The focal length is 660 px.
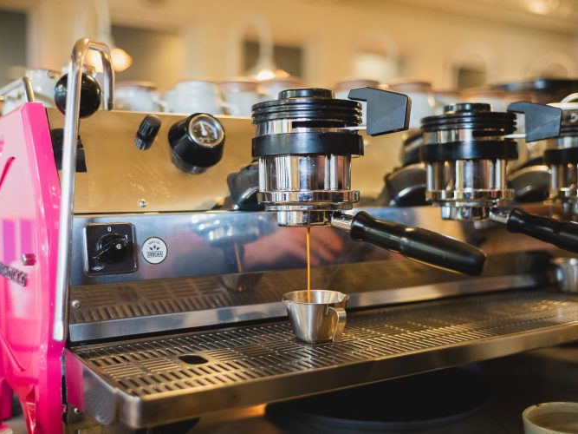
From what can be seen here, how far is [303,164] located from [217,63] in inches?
115

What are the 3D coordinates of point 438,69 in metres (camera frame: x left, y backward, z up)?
(-1.02, -4.49, 1.01)

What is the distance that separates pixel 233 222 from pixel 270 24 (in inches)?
121

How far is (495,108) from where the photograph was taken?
1171mm

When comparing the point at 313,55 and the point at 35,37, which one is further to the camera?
the point at 313,55

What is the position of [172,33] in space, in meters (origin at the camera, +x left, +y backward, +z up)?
(0.61, -3.44, 0.96)

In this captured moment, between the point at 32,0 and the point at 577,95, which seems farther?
the point at 32,0

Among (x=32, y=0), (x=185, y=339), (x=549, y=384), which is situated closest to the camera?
(x=185, y=339)

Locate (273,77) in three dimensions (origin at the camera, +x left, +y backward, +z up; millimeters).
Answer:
(26, -1101, 233)

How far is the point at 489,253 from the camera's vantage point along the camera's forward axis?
3.51ft

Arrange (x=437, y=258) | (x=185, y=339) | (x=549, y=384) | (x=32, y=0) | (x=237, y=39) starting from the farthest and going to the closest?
(x=237, y=39)
(x=32, y=0)
(x=549, y=384)
(x=185, y=339)
(x=437, y=258)

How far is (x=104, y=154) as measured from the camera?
2.61ft

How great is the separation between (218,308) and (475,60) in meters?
4.33

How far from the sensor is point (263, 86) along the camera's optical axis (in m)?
1.08

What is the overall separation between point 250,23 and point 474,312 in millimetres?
2931

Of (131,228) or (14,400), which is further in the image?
(14,400)

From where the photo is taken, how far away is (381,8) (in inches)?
164

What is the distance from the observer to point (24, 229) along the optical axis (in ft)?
2.54

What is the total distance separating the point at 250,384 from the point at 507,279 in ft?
2.11

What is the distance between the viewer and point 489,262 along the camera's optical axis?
1.08 metres

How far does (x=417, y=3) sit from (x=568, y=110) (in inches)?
138

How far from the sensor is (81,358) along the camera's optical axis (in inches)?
26.4

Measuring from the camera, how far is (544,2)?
119 inches
